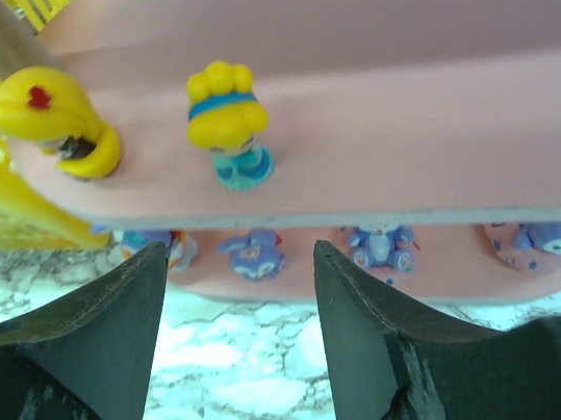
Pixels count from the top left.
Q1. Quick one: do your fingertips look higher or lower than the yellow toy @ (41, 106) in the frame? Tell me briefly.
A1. In the frame, the fingertips appear lower than the yellow toy @ (41, 106).

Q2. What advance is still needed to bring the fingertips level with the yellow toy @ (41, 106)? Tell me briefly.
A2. 4.4 cm along the approach axis.

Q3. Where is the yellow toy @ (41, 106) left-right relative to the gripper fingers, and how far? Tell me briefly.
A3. Around 7.4 cm to the left.

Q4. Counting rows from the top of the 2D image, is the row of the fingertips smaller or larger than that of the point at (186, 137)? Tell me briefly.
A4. The row number is larger for the fingertips.

